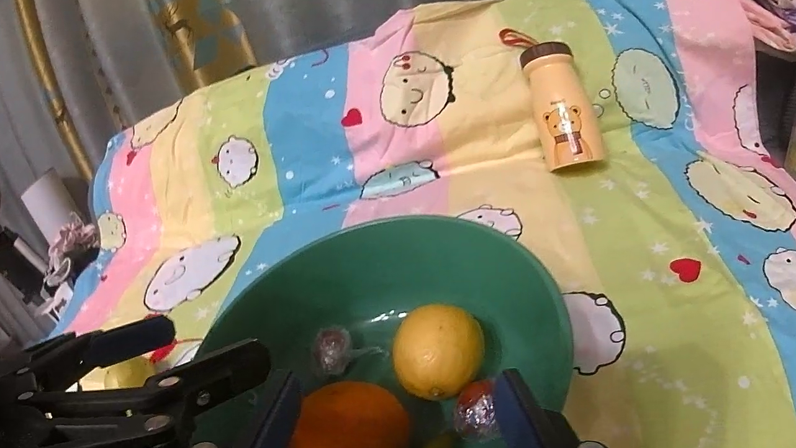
Does the lemon at pixel x=438, y=350 measure under 24 millimetres across? Return JSON.

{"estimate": false}

Image-space vertical direction needed to move the lemon at pixel x=438, y=350 onto the green bowl at pixel x=358, y=279: up or down? Return JSON.

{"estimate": "up"}

